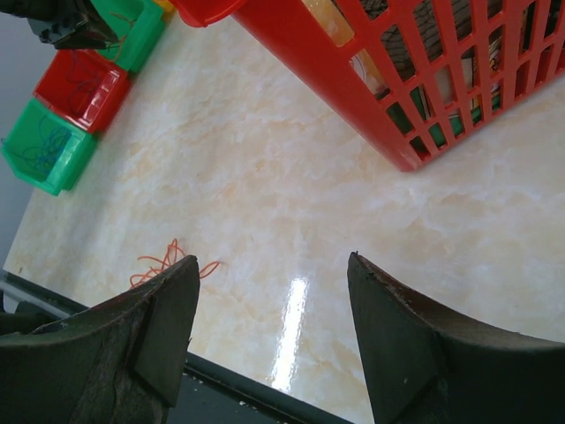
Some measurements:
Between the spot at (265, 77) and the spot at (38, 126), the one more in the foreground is the spot at (265, 77).
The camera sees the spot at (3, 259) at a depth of 710 mm.
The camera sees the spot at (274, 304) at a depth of 318 mm.
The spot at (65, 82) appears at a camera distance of 655 mm.
